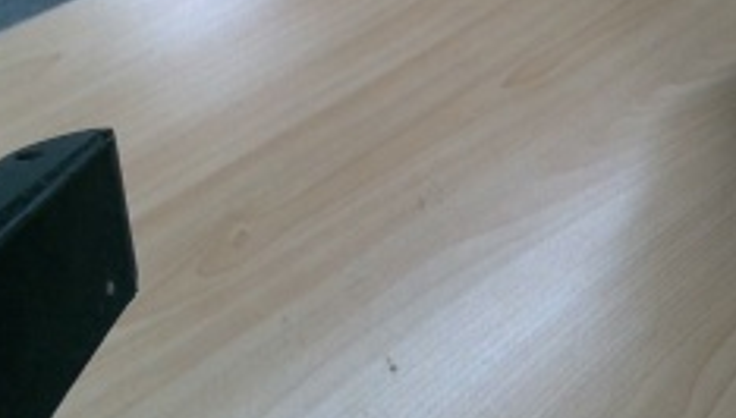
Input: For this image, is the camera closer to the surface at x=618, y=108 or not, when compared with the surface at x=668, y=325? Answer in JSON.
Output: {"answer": false}
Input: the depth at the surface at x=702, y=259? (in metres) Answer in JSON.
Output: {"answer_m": 0.294}
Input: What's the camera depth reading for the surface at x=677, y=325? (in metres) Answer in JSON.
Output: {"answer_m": 0.279}
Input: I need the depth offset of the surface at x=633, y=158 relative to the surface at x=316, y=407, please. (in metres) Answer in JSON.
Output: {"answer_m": 0.052}
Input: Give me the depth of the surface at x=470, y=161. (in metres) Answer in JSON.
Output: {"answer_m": 0.330}
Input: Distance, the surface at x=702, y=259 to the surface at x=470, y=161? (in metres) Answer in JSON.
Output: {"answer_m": 0.115}
